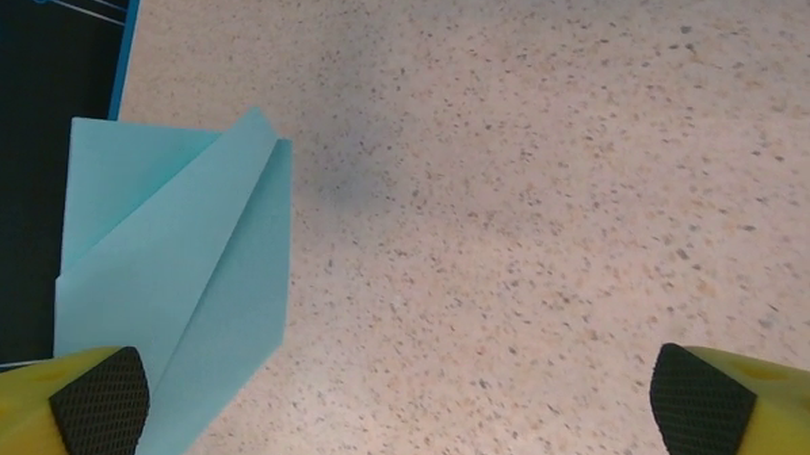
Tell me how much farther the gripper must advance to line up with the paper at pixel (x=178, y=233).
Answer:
10.0 cm
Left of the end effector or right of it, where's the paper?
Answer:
left
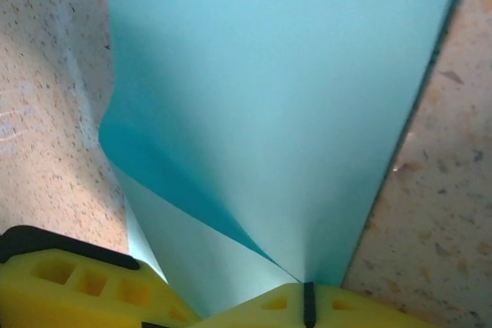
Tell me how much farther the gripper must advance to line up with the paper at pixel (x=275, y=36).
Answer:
1.0 cm
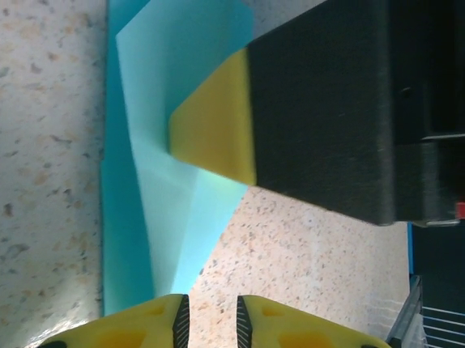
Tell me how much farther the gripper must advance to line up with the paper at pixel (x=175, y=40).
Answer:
8.6 cm
